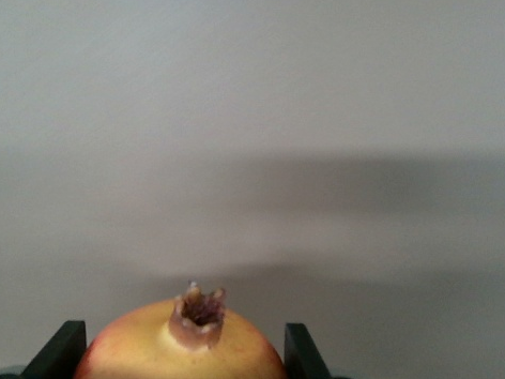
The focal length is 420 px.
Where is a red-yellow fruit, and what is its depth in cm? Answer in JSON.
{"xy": [164, 375], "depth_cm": 10.9}
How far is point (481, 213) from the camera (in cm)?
19.9
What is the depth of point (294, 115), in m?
0.204
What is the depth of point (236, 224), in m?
0.217
